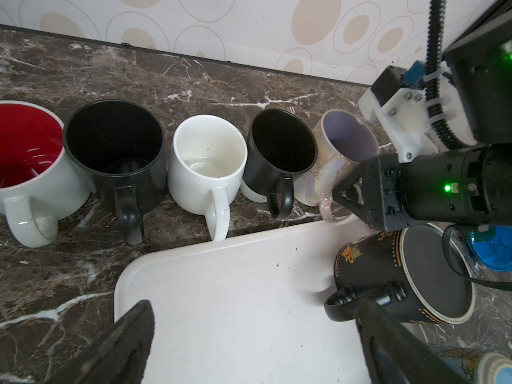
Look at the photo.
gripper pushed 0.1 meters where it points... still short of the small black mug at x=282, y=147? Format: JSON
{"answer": true}
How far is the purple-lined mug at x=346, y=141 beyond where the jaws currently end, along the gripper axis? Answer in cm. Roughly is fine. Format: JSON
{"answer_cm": 25}
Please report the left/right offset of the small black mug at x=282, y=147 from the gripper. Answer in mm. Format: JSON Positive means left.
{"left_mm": -40}
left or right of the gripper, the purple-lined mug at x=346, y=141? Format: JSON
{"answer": "right"}
